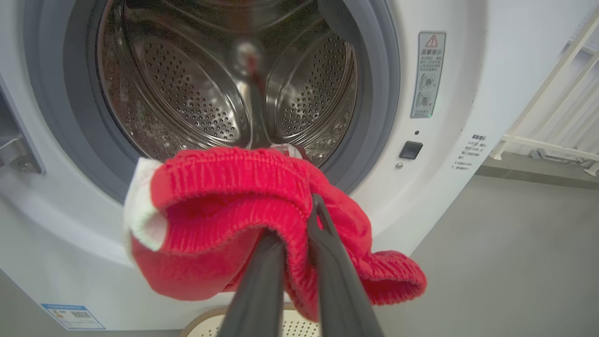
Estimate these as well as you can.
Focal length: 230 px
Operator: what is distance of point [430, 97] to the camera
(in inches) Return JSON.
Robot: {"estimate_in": 8.8}
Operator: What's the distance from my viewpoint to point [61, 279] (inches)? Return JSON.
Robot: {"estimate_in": 11.3}
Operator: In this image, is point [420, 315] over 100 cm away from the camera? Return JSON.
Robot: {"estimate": false}
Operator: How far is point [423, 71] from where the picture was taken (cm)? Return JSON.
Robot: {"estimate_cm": 20.8}
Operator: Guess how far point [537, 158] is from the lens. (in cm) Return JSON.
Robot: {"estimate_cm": 131.9}
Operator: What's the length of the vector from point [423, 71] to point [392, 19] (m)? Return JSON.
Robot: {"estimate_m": 0.058}
